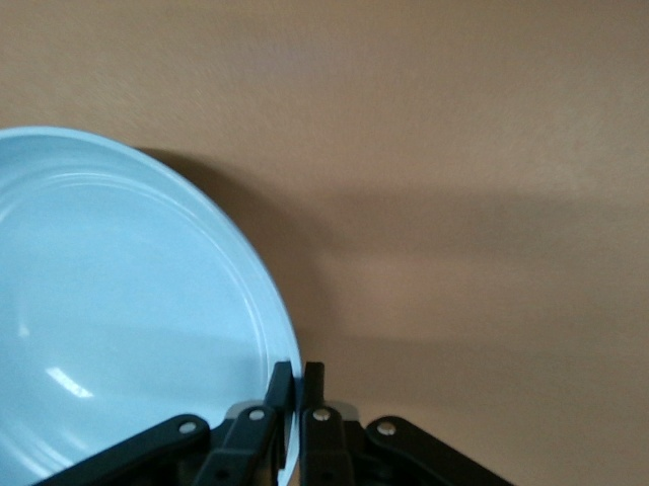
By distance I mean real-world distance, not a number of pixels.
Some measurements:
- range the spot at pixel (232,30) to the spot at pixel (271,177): 2.5 inches
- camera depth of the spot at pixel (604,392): 7.9 inches
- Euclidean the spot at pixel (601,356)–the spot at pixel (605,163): 3.8 inches
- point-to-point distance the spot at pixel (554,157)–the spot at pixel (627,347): 4.1 inches
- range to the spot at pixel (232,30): 6.6 inches
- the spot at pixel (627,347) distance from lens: 7.7 inches
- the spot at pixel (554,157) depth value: 7.0 inches
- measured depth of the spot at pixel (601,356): 7.7 inches
